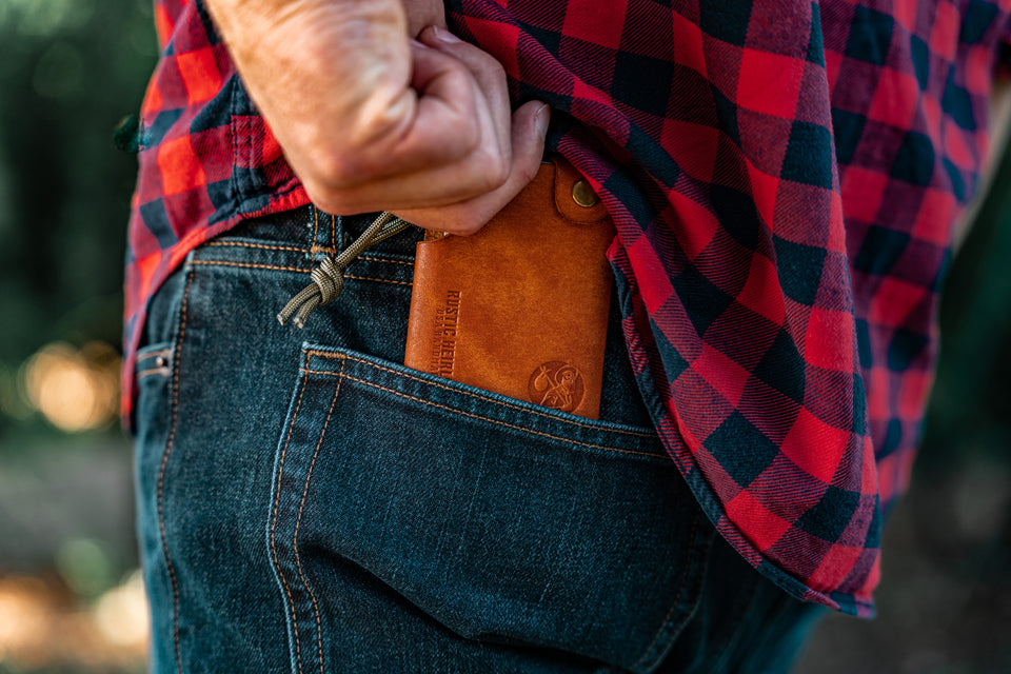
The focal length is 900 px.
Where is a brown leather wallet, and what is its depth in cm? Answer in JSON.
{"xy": [520, 298], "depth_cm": 35.8}
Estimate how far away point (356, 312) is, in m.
0.367
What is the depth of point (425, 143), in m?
0.290
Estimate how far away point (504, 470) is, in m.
0.366
